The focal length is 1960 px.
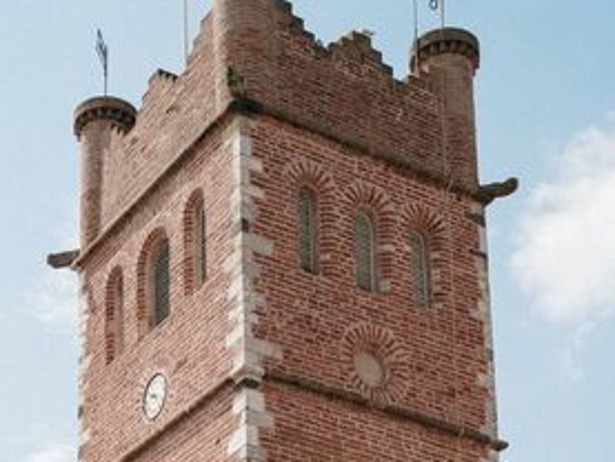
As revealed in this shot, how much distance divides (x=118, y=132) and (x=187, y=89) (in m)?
2.80

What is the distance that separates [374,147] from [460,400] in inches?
151

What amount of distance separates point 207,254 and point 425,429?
379cm

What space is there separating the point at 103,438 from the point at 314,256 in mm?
4258

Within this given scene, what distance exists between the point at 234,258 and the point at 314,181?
201 centimetres

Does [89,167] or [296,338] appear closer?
[296,338]

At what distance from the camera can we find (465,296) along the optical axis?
28.1 metres

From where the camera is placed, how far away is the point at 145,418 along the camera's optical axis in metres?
27.1

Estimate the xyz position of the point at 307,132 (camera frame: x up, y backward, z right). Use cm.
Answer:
(137, -2735, 0)

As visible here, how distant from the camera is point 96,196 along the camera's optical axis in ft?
101

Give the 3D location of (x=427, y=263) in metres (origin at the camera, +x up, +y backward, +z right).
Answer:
(-0.46, -28.22, 1.71)

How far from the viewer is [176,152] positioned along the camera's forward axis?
92.2 ft

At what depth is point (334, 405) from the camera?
25637mm

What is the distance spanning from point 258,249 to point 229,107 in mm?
2125

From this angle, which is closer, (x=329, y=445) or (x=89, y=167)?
(x=329, y=445)

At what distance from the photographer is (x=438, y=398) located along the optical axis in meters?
26.9

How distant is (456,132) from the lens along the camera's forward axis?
29441mm

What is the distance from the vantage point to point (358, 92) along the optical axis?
28392 mm

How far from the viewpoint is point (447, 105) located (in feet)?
97.0

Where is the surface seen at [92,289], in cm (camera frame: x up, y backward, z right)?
(-90, -2994, -330)
